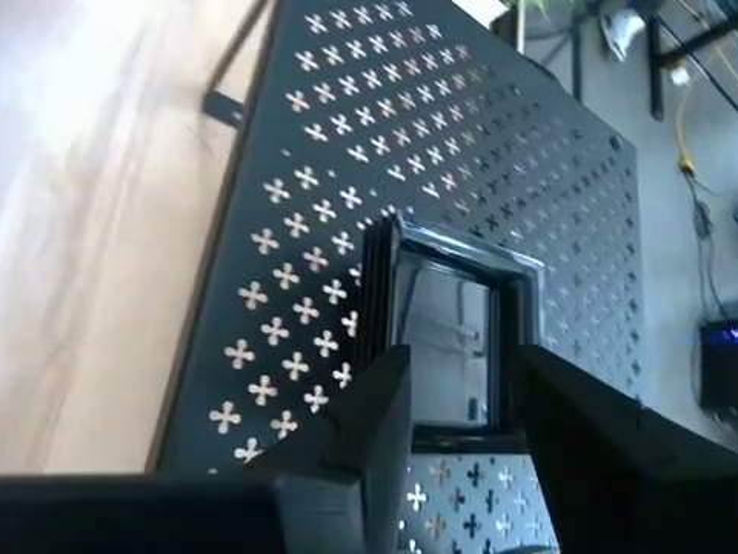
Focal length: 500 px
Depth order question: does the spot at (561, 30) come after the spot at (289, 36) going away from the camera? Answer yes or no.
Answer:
Yes.
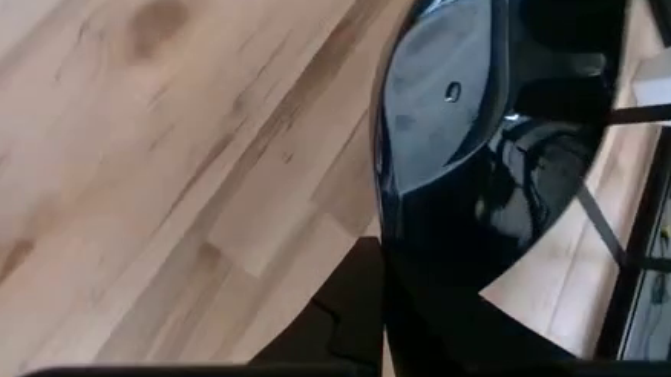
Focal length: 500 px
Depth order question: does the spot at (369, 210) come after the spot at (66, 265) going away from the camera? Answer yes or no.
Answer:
Yes.
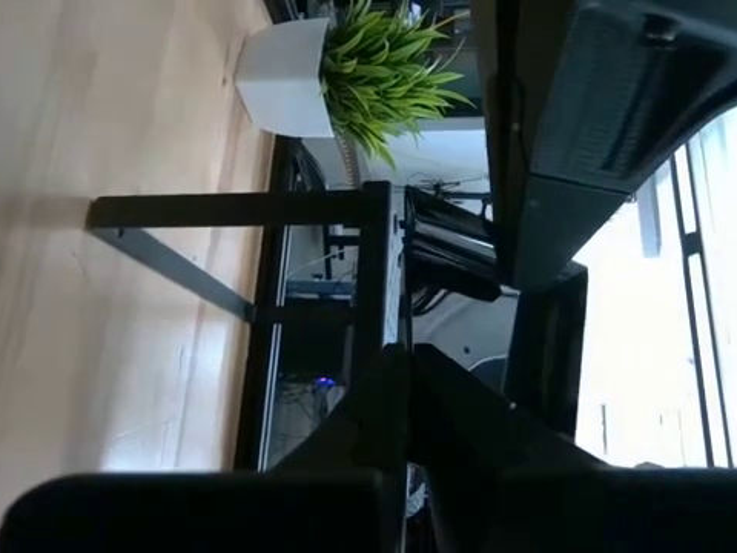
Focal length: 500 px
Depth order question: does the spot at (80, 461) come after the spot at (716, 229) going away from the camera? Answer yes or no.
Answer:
No.
